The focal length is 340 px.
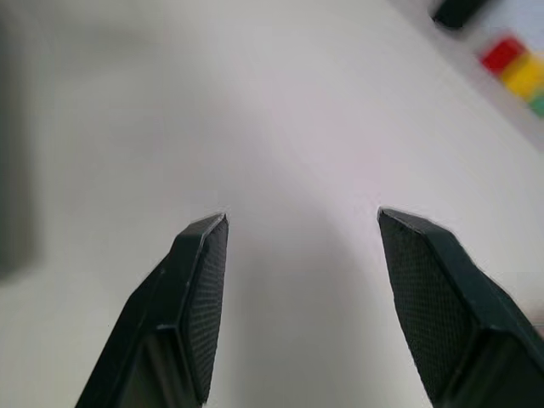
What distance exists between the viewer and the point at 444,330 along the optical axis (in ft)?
0.209

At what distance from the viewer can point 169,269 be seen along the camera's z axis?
0.067 meters

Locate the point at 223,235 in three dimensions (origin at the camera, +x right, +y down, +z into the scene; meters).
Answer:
(-0.012, 0.009, 0.093)

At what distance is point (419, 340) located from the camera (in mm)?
73

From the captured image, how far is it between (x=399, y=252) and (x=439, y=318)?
0.88 inches

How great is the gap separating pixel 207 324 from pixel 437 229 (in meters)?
0.054

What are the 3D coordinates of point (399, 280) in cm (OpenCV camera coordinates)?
(3.4, 2.0, 8.5)

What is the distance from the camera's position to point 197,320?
0.217 ft

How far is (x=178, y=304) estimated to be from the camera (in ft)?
0.198

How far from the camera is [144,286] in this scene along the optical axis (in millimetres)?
65

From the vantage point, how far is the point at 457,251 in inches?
2.65

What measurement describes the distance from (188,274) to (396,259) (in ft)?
0.175

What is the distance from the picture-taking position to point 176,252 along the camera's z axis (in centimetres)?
7.1

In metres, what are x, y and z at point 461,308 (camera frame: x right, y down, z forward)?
(0.034, 0.018, 0.059)

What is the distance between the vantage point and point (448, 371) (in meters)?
0.063

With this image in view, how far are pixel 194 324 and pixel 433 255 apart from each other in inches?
1.94

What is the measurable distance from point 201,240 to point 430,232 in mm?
50
